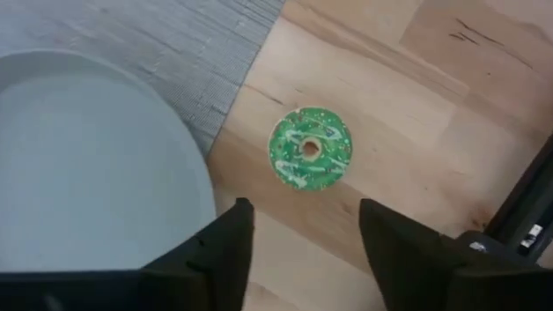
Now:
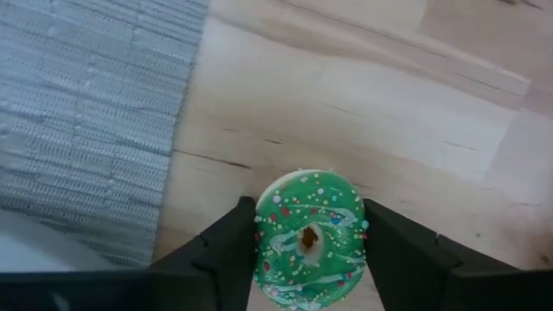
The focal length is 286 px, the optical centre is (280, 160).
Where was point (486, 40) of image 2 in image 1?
[441, 57]
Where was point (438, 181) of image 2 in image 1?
[399, 142]
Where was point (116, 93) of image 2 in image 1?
[222, 46]
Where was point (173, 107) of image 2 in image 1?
[249, 58]
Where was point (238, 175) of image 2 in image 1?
[274, 106]
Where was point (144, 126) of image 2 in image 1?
[231, 67]
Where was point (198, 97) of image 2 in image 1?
[263, 56]
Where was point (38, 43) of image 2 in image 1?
[193, 14]
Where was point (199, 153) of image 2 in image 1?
[256, 88]
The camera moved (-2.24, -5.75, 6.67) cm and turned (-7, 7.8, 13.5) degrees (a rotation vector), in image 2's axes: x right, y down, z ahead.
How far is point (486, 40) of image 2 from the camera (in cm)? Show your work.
In image 1: (441, 57)
Lens distortion: small
With the camera's turn undone = (441, 57) rotated by (7, -7.8, -13.5) degrees = (369, -8)
Disparity in x = 369 - 486 = -117 px
Pixels from centre = 369 - 280 = 89 px
Depth = (focal length * move right - pixels from centre * move ahead) / disparity = (286 * (-2.24) - 89 * 6.67) / (-117) = (-640.64 - 593.63) / (-117) = -1234.27 / (-117) = 10.5 cm
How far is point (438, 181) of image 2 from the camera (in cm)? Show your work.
In image 1: (399, 142)
Lens distortion: small
With the camera's turn undone = (399, 142) rotated by (7, -7.8, -13.5) degrees = (347, 86)
Disparity in y = 86 - 181 = -95 px
Pixels from centre = 86 - 160 = -74 px
Depth = (focal length * move down - pixels from centre * move ahead) / disparity = (286 * (-5.75) - (-74) * 6.67) / (-95) = (-1644.5 - (-493.58)) / (-95) = -1150.92 / (-95) = 12.1 cm
